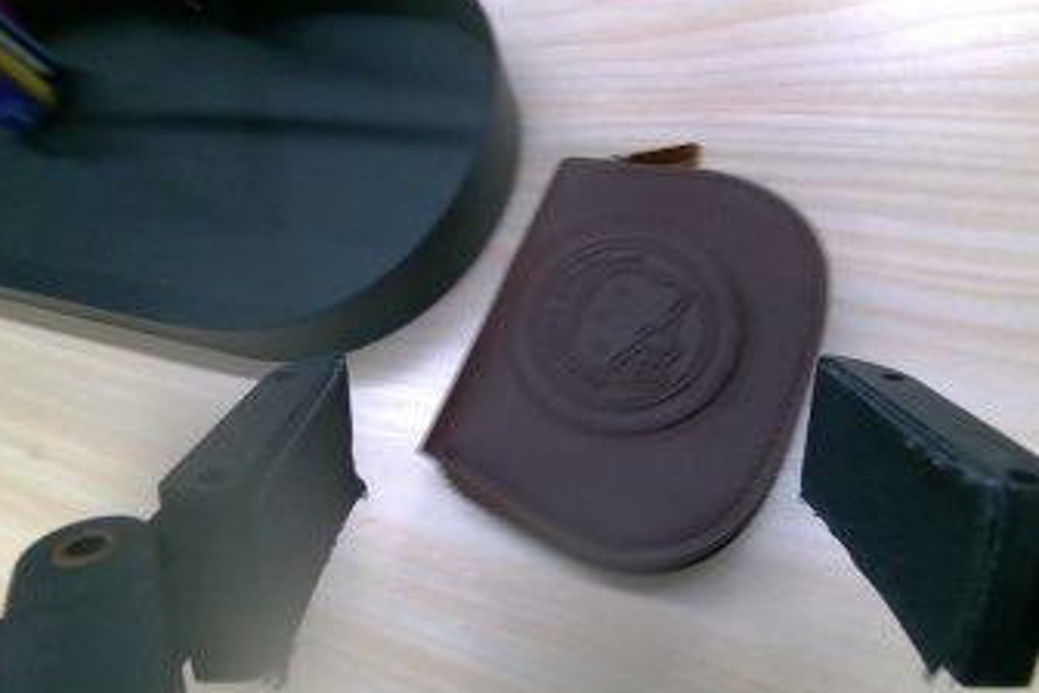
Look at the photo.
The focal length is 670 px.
Camera-relative depth: does the brown pouch at (616, 419) move closer or farther to get to the black oval tray at (248, 202)? Answer in JSON. Answer: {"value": "farther"}
Compared with the black oval tray at (248, 202), is the brown pouch at (616, 419) further right or left in the photo? Answer in JSON. Answer: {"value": "right"}
Does the width of the brown pouch at (616, 419) fall short of 2 inches? Answer in JSON. Answer: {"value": false}
The brown pouch at (616, 419) doesn't move. Which direction in the frame, up or down, does the black oval tray at (248, 202) have to travel to reach it? Answer in JSON. Answer: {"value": "down"}
